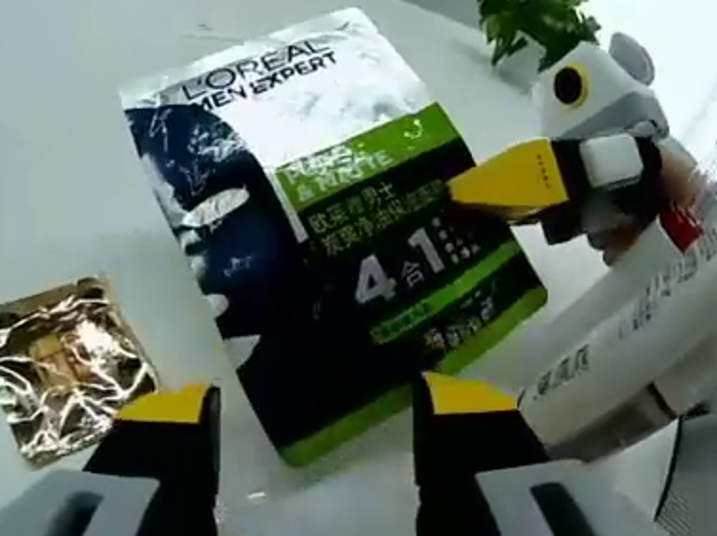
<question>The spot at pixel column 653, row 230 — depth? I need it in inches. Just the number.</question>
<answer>5.8</answer>
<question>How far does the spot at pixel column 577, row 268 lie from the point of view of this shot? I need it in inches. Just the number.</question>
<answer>13.7</answer>
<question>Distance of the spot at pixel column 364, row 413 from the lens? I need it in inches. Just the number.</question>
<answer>5.1</answer>
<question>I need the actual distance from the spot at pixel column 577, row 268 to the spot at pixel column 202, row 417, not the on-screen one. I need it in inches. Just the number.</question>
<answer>14.2</answer>
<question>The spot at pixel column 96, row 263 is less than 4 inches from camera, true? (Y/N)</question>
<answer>N</answer>
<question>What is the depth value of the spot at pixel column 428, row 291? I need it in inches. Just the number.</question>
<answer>5.5</answer>
